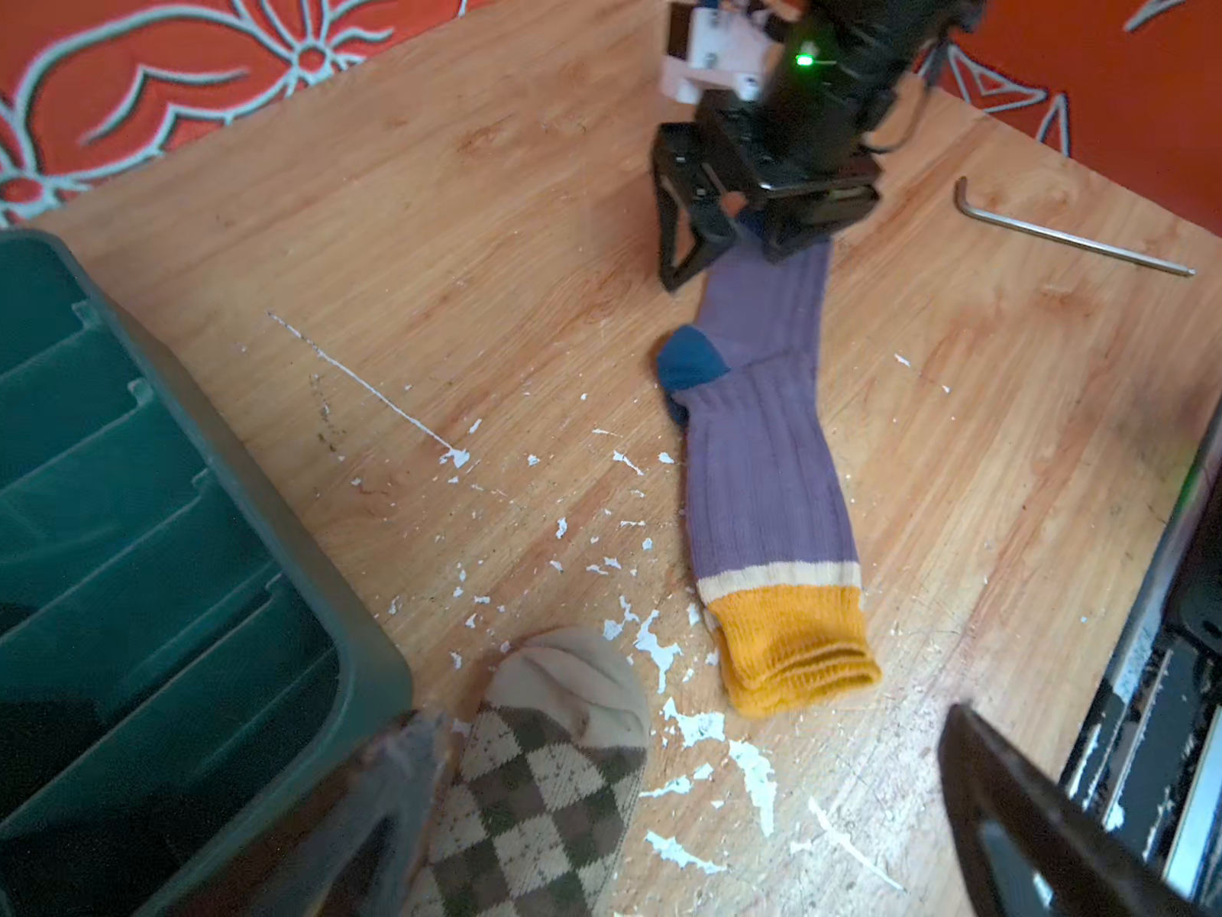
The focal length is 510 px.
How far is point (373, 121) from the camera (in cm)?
43.2
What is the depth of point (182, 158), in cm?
40.1
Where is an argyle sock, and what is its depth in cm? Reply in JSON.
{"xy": [537, 807], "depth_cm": 23.0}
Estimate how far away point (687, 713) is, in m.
0.26
